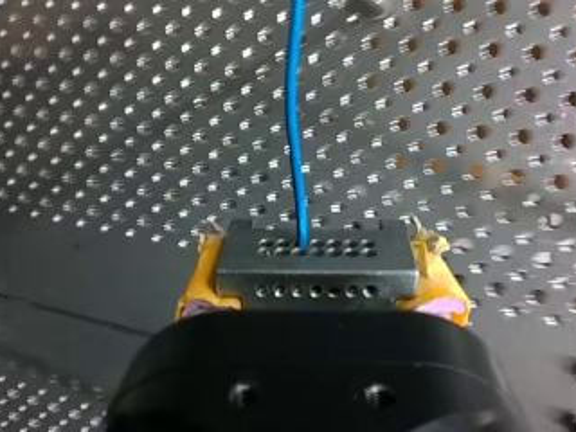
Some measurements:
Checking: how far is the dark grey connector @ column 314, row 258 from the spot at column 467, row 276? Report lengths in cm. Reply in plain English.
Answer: The distance separating the dark grey connector @ column 314, row 258 and the spot at column 467, row 276 is roughly 19.0 cm.
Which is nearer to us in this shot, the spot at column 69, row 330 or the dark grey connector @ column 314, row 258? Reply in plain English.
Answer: Comparing the spot at column 69, row 330 with the dark grey connector @ column 314, row 258, the nearer to the camera is the dark grey connector @ column 314, row 258.
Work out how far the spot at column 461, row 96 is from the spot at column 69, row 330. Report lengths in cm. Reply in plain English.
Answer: In the real scene, the spot at column 461, row 96 and the spot at column 69, row 330 are separated by 31.5 cm, point to point.
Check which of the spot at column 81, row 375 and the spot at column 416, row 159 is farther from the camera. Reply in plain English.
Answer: Measured from the camera, the farther of the spot at column 81, row 375 and the spot at column 416, row 159 is the spot at column 81, row 375.
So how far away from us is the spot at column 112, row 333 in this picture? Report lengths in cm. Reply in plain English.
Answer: The camera's distance to the spot at column 112, row 333 comes out to 38.8 cm.
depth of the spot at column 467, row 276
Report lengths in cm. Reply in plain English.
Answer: Relative to the camera, the spot at column 467, row 276 sits at a depth of 28.5 cm.
